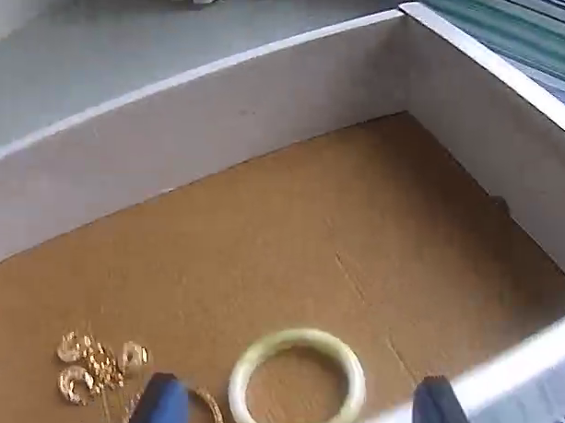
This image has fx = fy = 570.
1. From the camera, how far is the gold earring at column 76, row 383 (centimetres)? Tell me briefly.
Somewhere near 34.1 centimeters.
